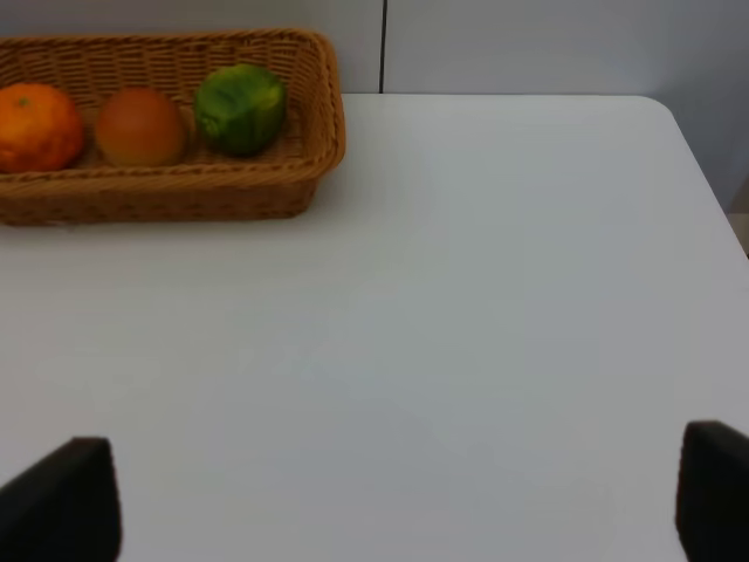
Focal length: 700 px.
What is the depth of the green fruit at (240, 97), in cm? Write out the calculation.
Physical span: about 6.6 cm
Opposite edges: (240, 64), (240, 155)
Apparent span = 155 - 64 = 91 px
Distance = focal length * physical span / apparent span = 700 * 6.6 / 91 = 50.8 cm
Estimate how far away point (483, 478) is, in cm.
39.7
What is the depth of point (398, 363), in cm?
44.9
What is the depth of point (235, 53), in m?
0.573
